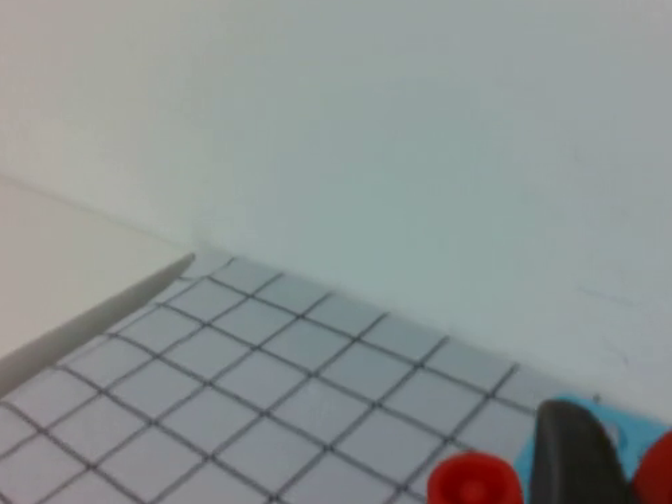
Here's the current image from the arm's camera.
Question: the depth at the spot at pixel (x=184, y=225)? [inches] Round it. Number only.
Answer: 25

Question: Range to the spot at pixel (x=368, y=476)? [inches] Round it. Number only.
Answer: 16

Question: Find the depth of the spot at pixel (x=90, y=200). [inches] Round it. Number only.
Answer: 28

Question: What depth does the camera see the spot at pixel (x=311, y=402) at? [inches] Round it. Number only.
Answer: 18

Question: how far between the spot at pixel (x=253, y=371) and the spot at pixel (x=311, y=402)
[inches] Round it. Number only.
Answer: 2

